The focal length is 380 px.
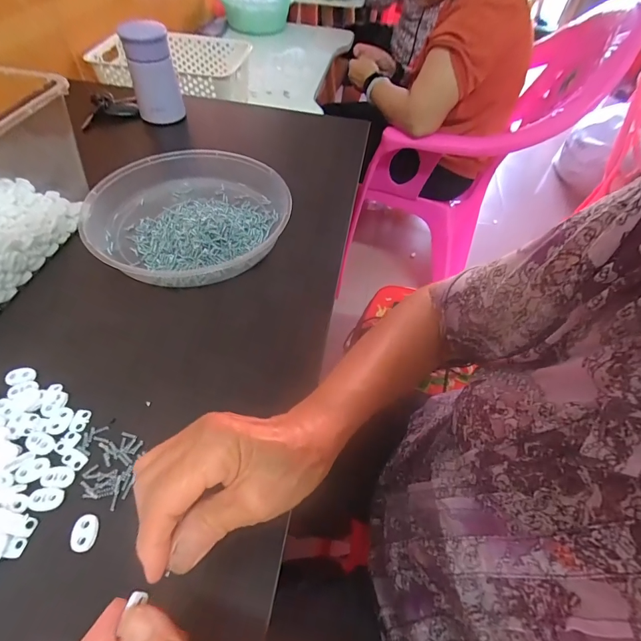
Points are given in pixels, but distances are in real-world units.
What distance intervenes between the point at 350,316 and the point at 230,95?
2.609ft

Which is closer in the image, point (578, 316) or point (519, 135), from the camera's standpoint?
point (578, 316)

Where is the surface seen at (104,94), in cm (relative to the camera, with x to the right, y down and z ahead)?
(-37.2, -38.8, 64.5)

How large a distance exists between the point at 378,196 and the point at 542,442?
1.039 meters

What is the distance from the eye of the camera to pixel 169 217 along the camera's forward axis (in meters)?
0.470

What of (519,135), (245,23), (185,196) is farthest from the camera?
(245,23)

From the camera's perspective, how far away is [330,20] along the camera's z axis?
1.665 meters

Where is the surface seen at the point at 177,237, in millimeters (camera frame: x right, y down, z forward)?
(-164, -95, 429)

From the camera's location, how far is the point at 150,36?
1.785 feet

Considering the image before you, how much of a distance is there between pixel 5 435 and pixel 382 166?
3.209 feet

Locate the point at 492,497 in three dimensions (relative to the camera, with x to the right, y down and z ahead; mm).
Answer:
(112, 115, 246)

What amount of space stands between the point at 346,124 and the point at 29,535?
0.706 m

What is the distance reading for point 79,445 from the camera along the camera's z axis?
11.81 inches

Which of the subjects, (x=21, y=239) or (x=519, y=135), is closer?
(x=21, y=239)

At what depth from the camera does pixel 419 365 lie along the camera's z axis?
317 millimetres

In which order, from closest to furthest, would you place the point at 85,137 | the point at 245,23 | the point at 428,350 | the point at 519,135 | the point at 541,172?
the point at 428,350, the point at 85,137, the point at 519,135, the point at 245,23, the point at 541,172

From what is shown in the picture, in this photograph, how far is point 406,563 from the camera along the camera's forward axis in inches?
12.64

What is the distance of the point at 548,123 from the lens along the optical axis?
83.1cm

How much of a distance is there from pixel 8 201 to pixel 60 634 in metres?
0.444

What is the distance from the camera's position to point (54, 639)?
0.753ft

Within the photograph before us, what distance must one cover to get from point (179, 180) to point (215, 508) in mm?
463

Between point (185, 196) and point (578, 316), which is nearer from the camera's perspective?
point (578, 316)

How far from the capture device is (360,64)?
1.039 meters
